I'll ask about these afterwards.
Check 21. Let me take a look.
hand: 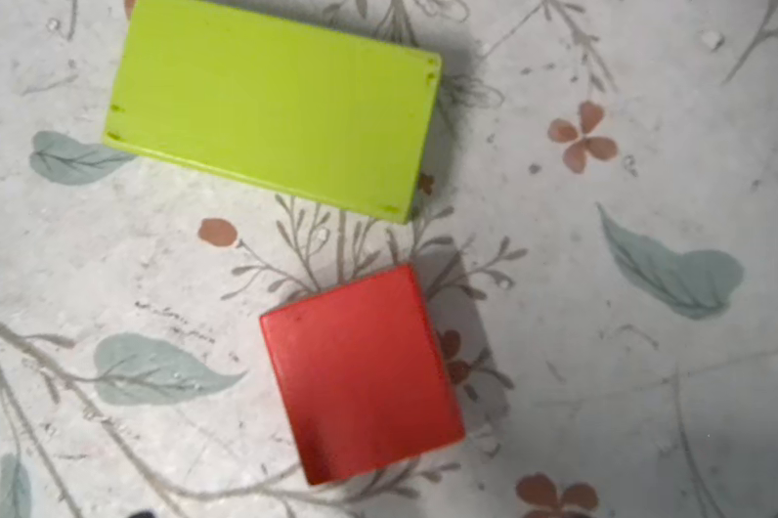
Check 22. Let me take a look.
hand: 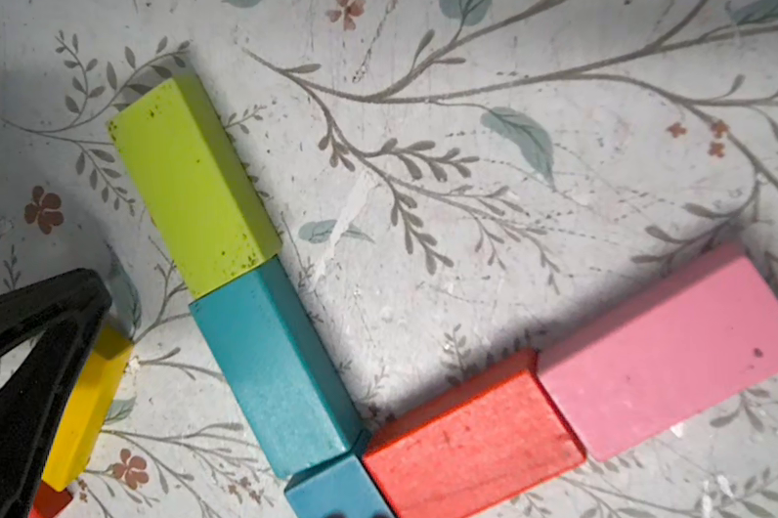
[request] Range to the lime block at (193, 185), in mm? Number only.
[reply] 202
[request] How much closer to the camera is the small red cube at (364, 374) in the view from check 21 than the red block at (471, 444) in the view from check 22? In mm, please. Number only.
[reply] 73
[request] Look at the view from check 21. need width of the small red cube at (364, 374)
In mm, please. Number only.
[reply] 29
